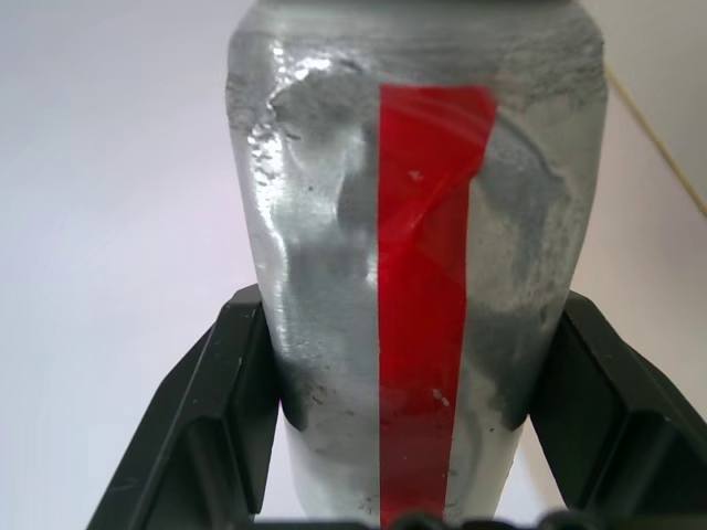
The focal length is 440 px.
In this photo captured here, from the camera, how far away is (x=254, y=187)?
0.062 metres

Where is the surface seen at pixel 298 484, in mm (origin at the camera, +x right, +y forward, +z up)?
(-12, 91, -46)

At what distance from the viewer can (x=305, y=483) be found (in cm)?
8.6

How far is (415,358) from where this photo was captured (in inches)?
2.45

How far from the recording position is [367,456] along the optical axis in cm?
7.3

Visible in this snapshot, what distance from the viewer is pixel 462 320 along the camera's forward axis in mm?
60

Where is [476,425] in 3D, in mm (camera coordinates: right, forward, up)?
(20, 71, -26)

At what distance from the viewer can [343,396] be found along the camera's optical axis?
67 millimetres

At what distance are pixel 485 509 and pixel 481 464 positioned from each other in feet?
0.060

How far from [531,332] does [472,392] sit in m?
0.013

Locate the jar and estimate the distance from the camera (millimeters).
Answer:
(419, 287), 58 millimeters

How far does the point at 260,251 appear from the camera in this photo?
6.4 centimetres

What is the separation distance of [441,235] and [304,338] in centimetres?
2.5

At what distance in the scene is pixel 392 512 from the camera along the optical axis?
0.079 metres
